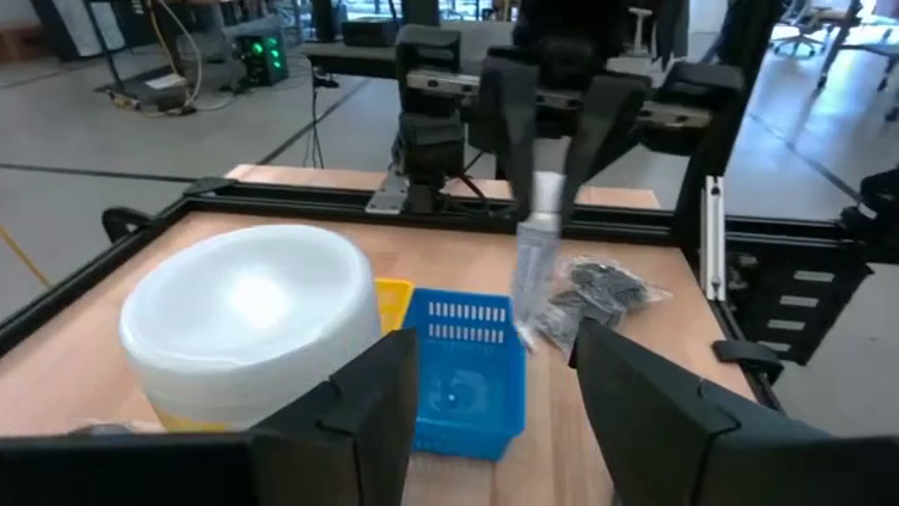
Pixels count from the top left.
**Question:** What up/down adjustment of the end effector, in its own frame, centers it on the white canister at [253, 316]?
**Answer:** down 2.9 centimeters

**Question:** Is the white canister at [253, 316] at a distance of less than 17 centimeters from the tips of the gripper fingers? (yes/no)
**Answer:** yes

